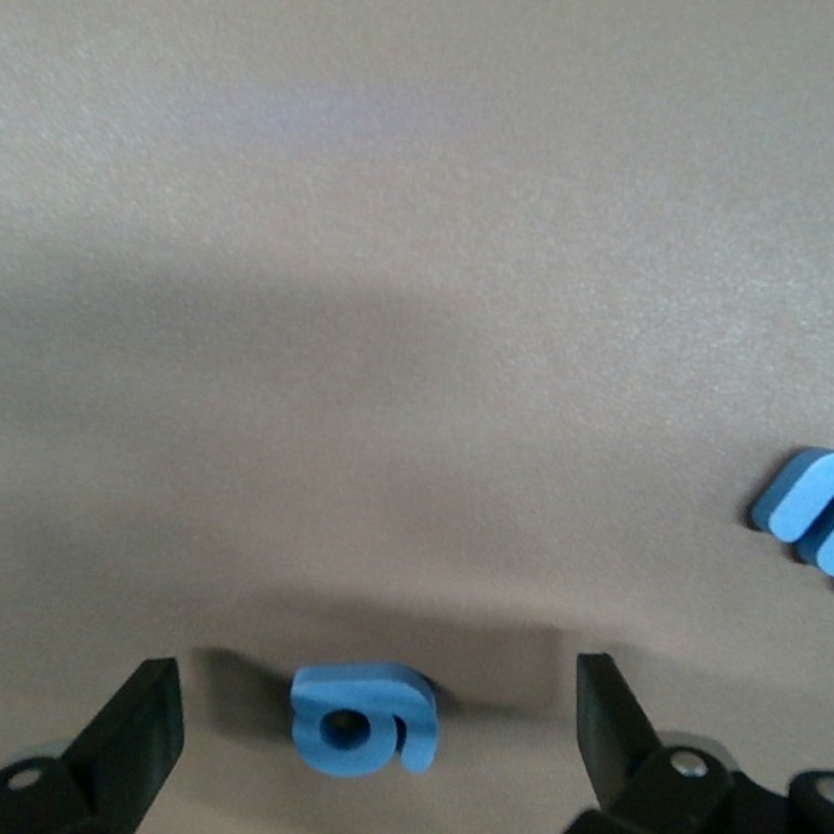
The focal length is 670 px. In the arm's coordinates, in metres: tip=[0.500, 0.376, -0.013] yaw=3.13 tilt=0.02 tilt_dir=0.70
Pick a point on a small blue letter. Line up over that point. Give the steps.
Small blue letter: at (365, 718)
Spot straight below the gripper: (379, 664)
Gap right in the image ≈ -0.003 m
Gap up in the image ≈ -0.008 m
Image right, in the arm's axes = (cos(yaw), sin(yaw)) = (cos(3.13), sin(3.13)) = (-1.000, 0.012)
Image up, in the arm's axes = (-sin(yaw), cos(yaw)) = (-0.012, -1.000)
Move = gap right * image right + gap up * image up = -0.003 * (-1.000, 0.012) + (-0.008) * (-0.012, -1.000) = (0.003, 0.008) m
New position = tip + move = (0.500, 0.376) + (0.003, 0.008) = (0.503, 0.384) m
Distance to move = sqrt(0.003^2 + 0.008^2) = 0.009 m
Lined up to begin with (within 0.02 m)? 0.009 < 0.02, so yes
